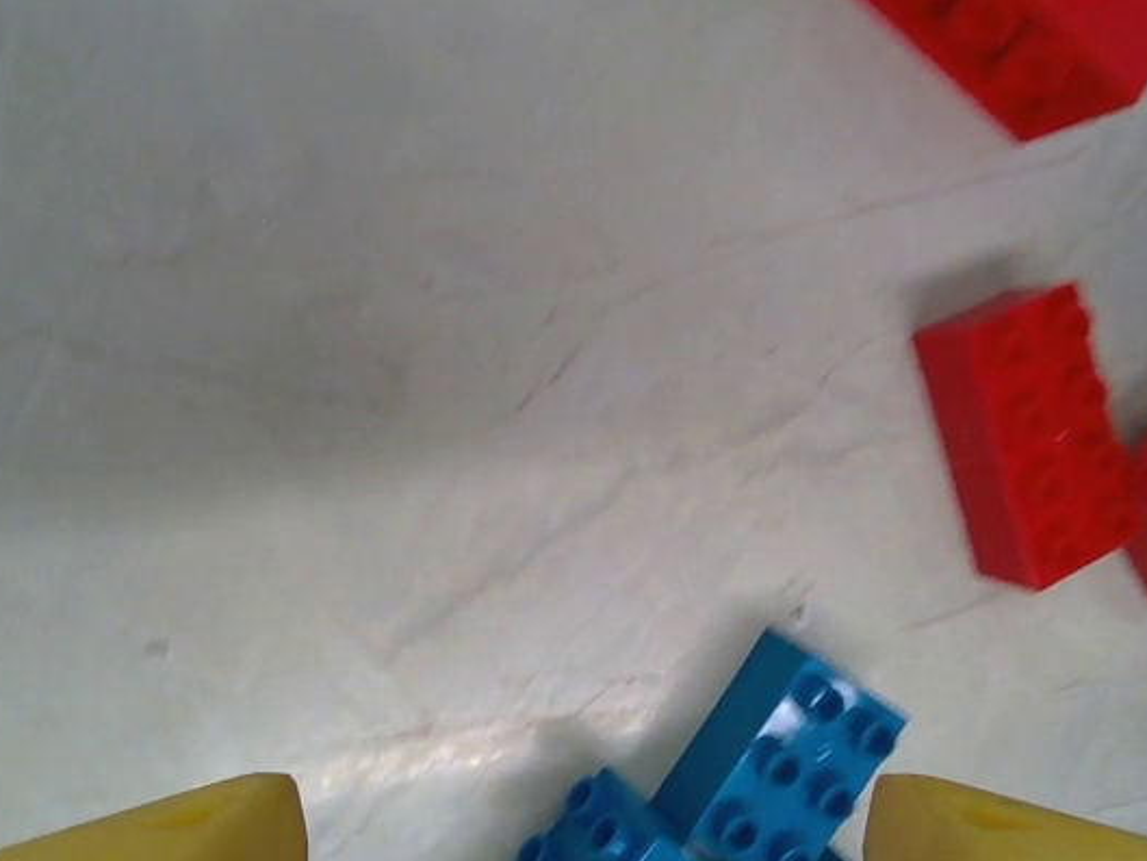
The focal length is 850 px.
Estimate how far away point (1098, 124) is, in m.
0.203
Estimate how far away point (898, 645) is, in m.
0.207
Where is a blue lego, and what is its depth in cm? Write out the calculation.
Pixel: (768, 779)
Edges: (705, 720), (849, 813)
Size in the image = sqrt((849 - 705)^2 + (813 - 720)^2) = 171 px
True size: about 3.6 cm
Depth = focal length * true size / size in the image = 850 * 3.6 / 171 = 17.9 cm
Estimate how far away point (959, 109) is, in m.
0.192
